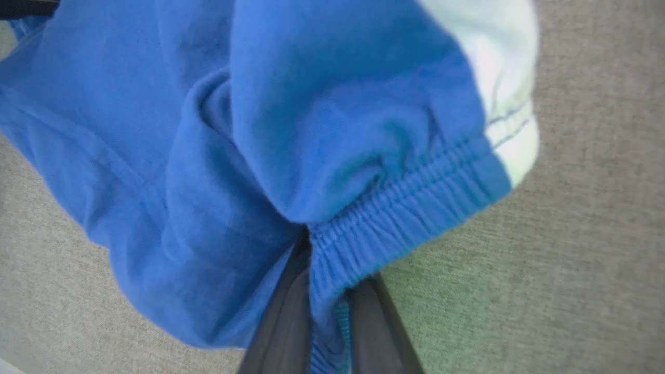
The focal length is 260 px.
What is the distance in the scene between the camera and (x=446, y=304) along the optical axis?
0.316 feet

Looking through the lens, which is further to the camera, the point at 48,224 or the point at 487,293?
the point at 48,224

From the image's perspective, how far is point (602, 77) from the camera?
93mm

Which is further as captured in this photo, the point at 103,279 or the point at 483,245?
the point at 103,279

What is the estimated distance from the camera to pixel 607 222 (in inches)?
3.50

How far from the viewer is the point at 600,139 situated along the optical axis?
91 millimetres

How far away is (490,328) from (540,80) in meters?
0.096

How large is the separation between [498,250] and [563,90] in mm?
66

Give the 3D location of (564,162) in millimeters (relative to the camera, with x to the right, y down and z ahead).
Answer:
(87, -8, 92)

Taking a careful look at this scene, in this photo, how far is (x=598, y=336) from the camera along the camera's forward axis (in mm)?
88

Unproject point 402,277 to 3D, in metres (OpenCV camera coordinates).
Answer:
(0.028, 0.036, 0.099)

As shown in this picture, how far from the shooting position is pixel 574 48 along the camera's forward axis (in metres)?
0.095

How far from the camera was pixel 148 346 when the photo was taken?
0.122 meters

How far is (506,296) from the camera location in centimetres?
9.3

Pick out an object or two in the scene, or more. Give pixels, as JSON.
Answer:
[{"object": "gathered elastic waistband", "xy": [406, 207]}]

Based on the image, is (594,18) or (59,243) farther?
(59,243)

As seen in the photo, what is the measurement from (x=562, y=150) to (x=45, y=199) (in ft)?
0.779
